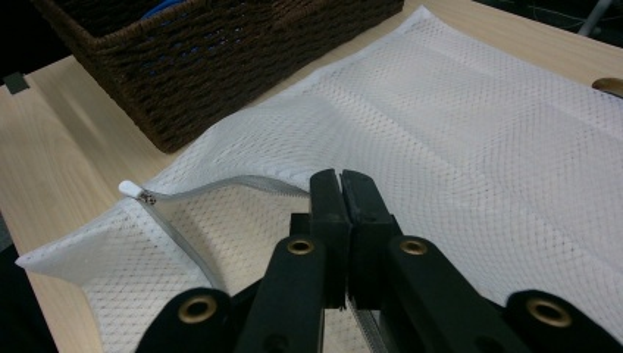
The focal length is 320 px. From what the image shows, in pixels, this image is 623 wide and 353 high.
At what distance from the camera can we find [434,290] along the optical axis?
5.8cm

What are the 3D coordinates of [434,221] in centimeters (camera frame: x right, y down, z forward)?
(9.8, 3.6, 25.3)

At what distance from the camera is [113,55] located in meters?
0.227

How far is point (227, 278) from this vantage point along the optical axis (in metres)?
0.236

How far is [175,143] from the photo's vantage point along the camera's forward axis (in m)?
0.309

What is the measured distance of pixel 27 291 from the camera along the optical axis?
31.2 centimetres

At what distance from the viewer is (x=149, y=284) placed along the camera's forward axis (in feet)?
0.765

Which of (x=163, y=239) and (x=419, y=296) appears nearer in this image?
(x=419, y=296)

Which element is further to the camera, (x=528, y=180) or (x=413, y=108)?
(x=413, y=108)

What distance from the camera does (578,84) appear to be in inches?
12.93

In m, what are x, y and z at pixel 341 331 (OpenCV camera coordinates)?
(0.020, 0.102, 0.209)

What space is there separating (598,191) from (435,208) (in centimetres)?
13.2

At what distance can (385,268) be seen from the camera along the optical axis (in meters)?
0.074

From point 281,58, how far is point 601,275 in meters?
0.329

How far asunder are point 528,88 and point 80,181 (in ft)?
1.508

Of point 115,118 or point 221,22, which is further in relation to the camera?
point 115,118

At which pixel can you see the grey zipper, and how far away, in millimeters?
[147,197], 228 millimeters

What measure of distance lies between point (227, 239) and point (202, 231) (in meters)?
0.023
